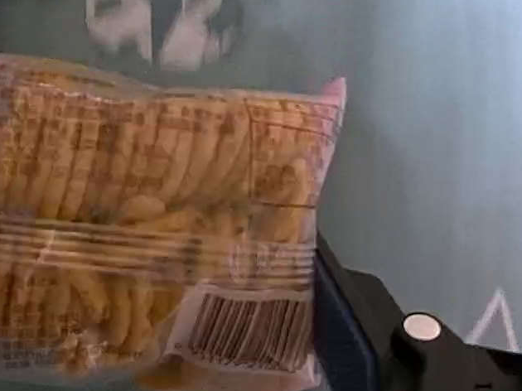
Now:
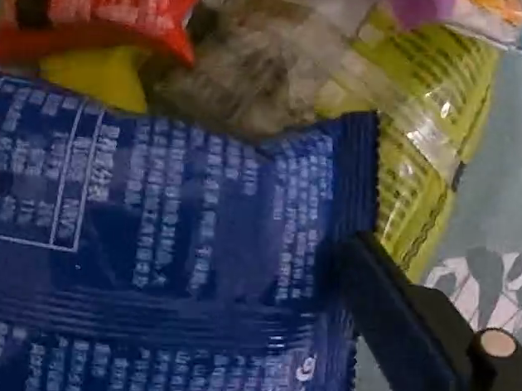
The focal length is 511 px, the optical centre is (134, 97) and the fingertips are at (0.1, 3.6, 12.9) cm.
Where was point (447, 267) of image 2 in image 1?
out of view
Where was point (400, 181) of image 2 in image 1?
out of view
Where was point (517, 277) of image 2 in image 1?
[202, 4]
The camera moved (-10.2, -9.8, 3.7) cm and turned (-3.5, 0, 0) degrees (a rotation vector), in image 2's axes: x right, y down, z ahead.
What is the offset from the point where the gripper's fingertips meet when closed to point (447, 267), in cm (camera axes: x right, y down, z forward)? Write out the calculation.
In image 1: out of view, so can't triangulate
Depth by eye ≈ 12.7 cm
Right of the camera ≈ 9.5 cm
Down from the camera ≈ 5.1 cm
From the fingertips = (right, down, depth) − fingertips = (9.5, 5.1, 12.7) − (0.1, 3.6, 12.9) = (9.4, 1.5, -0.2) cm
Would closing now pinch that exact spot? no
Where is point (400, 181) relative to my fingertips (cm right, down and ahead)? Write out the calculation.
In image 1: out of view, so can't triangulate
Depth by eye ≈ 12.1 cm
Right of the camera ≈ 7.1 cm
Down from the camera ≈ 2.2 cm
From the fingertips = (right, down, depth) − fingertips = (7.1, 2.2, 12.1) − (0.1, 3.6, 12.9) = (7.0, -1.4, -0.8) cm
Would closing now pinch that exact spot? no
